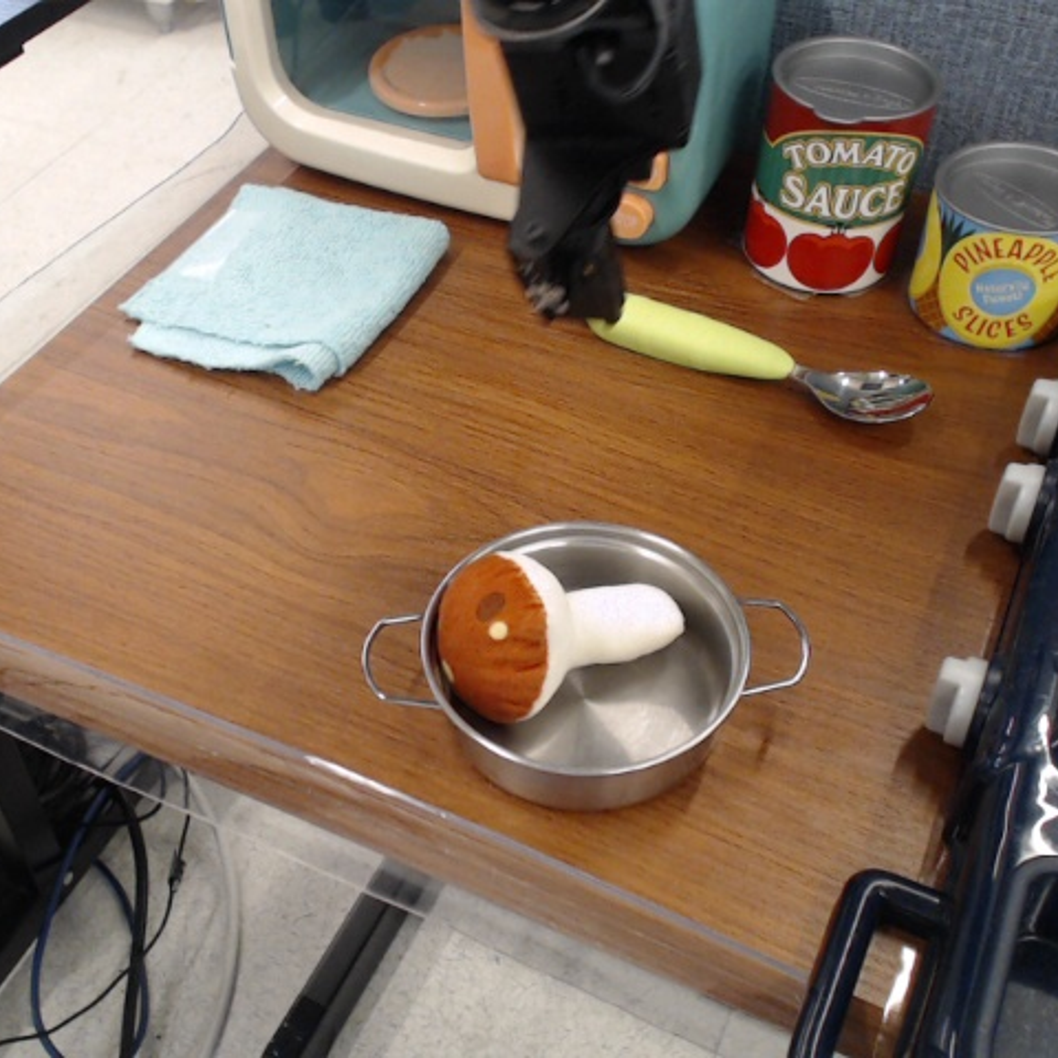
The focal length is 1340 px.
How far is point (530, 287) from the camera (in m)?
0.378
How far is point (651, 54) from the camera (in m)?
0.335
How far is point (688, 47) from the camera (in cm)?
35.1
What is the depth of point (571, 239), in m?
0.374
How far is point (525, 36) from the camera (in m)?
0.331
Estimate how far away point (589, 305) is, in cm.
41.3
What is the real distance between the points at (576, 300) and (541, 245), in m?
0.056
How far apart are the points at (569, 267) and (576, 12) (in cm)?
7.2
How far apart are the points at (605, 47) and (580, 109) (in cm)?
2.5
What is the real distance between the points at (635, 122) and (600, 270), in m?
0.042
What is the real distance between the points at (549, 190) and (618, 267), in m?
0.039
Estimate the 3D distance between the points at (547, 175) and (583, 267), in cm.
2.8
